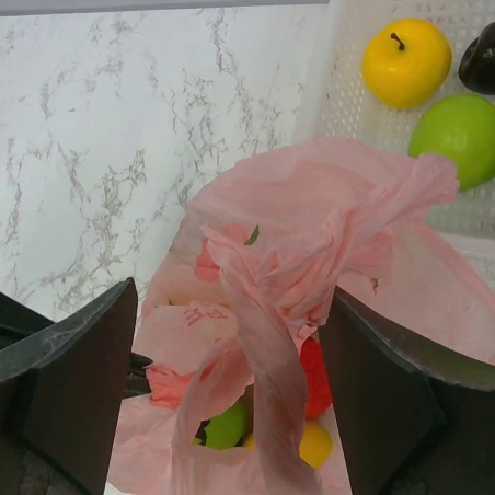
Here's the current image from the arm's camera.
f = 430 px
(1) After flipping this image so left swaps with right, is the white basket at 462,1 on the left or right?
Solution: left
(2) Tapping the white basket at 462,1 on its right edge sends it which way, away from the centre or toward the centre of the image?
Solution: toward the centre
